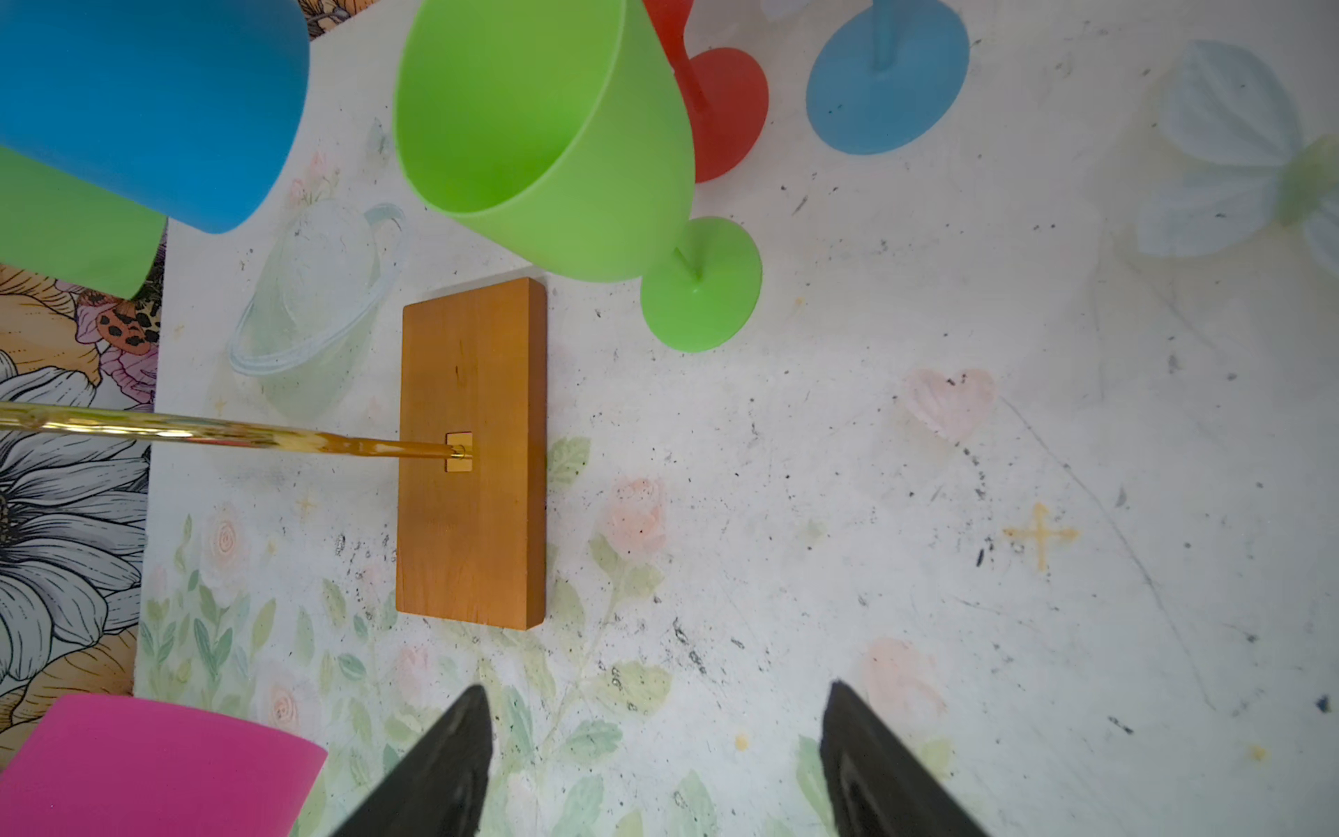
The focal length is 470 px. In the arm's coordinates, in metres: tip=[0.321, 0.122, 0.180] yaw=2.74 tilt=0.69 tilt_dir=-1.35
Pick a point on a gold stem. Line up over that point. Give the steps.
Gold stem: at (286, 437)
Going straight down, the gripper lands at: (791, 567)
Error right in the image ~ -0.186 m
Error up in the image ~ 0.061 m
Image right, in the arm's axes = (cos(yaw), sin(yaw)) = (cos(2.74), sin(2.74)) = (-0.920, 0.391)
Image up, in the arm's axes = (-sin(yaw), cos(yaw)) = (-0.391, -0.920)
Move = error right * image right + error up * image up = -0.186 * (-0.920, 0.391) + 0.061 * (-0.391, -0.920) = (0.147, -0.129) m
Goal = tip + move = (0.321, 0.122) + (0.147, -0.129) = (0.468, -0.007) m
Distance to move = sqrt(0.147**2 + (-0.129)**2) = 0.196 m
Lined up to begin with (within 0.02 m)? 0.196 >= 0.02, so no
